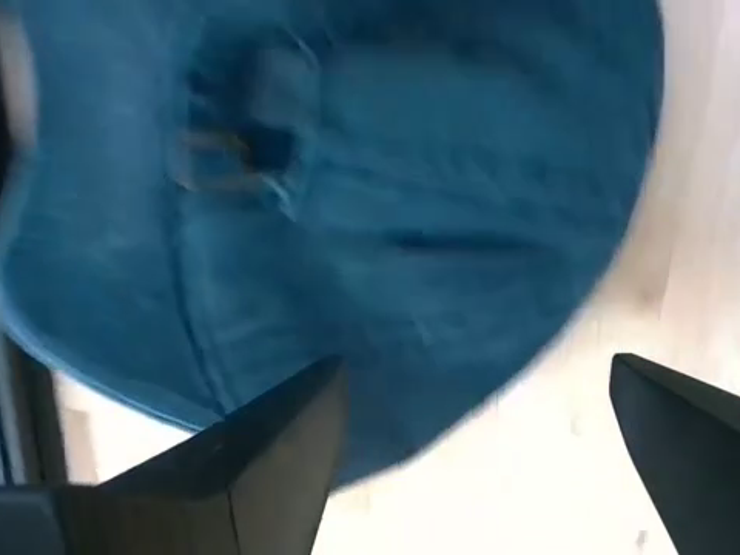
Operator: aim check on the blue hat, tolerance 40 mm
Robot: nope
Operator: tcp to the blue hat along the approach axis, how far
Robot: 67 mm
